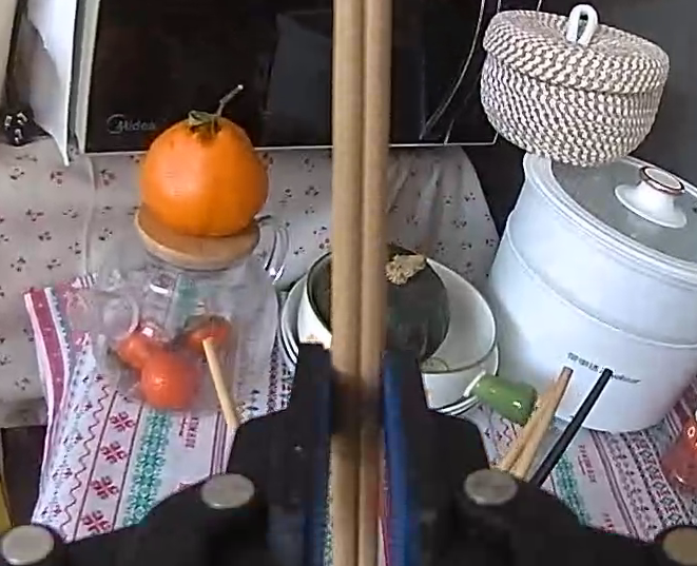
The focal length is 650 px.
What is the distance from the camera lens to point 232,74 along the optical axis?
48.7cm

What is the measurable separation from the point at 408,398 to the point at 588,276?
0.385m

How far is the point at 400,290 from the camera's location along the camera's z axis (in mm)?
449

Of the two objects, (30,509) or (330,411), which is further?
(30,509)

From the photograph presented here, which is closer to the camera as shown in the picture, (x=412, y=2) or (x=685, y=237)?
(x=685, y=237)

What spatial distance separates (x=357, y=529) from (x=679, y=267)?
37.5cm

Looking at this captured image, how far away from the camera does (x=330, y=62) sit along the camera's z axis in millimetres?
528

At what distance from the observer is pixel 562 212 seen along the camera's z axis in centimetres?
45.3

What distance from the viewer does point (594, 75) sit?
44.5 cm

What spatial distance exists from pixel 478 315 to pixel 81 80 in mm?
348

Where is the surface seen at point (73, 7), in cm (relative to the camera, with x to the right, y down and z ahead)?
(-20.1, -19.4, 40.8)

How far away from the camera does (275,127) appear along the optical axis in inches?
21.42

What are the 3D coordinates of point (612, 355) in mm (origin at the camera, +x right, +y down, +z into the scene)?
(199, 59, 463)

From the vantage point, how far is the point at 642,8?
26.58 inches

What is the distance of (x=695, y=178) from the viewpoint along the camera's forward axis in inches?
26.32

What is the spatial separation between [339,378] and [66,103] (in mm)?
423

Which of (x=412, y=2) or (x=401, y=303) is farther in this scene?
(x=412, y=2)

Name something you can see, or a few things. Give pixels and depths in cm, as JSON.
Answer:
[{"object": "table", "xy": [165, 447], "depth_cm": 40.9}]
